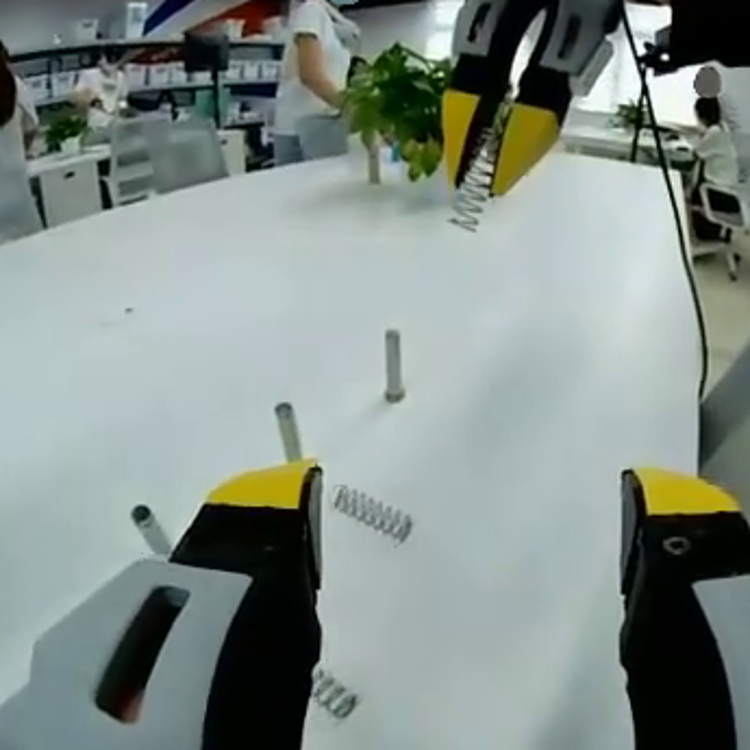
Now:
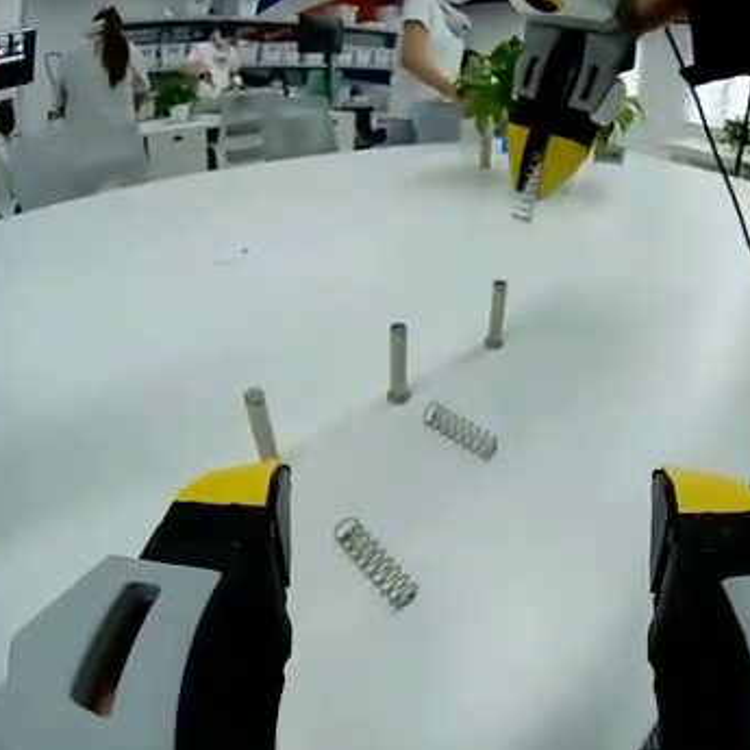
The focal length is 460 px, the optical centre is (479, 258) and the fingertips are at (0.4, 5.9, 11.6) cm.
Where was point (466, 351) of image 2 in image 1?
[370, 407]
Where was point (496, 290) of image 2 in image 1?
[389, 340]
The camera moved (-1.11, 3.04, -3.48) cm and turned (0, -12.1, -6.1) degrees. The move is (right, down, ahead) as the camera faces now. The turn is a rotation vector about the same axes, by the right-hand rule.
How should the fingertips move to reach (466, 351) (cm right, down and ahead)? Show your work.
In image 1: (370, 407)
Lens distortion: too large to triangulate
Depth ≈ 38.3 cm
Right of the camera = (x - centre x) * depth / focal length = (466 - 479) * 38.3 / 460 = -1.1 cm
Down from the camera = (y - centre y) * depth / focal length = (351 - 258) * 38.3 / 460 = 7.7 cm
From the fingertips = (right, down, depth) - fingertips = (-1.1, 7.7, 38.3) - (0.4, 5.9, 11.6) = (-1.5, 1.8, 26.7) cm
Between the fingers? no
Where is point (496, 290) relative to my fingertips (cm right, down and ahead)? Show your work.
In image 1: (389, 340)
Lens distortion: small
Without the rotation = (389, 340) rotated by (0, 12.1, 6.1) degrees = (479, 334)
Shift in y = 334 - 290 = 44 px
Pixels from centre = 334 - 258 = 76 px
Depth = (focal length * move down - pixels from centre * move ahead) / shift = (460 * 3.04 - 76 * (-3.48)) / 44 = (1398.4 - (-264.48)) / 44 = 1662.88 / 44 = 37.8 cm
Right of the camera = (x - centre x) * depth / focal length = (496 - 479) * 37.8 / 460 = 1.4 cm
Down from the camera = (y - centre y) * depth / focal length = (290 - 258) * 37.8 / 460 = 2.6 cm
From the fingertips = (right, down, depth) - fingertips = (1.4, 2.6, 37.8) - (0.4, 5.9, 11.6) = (1.0, -3.3, 26.2) cm
Between the fingers? no
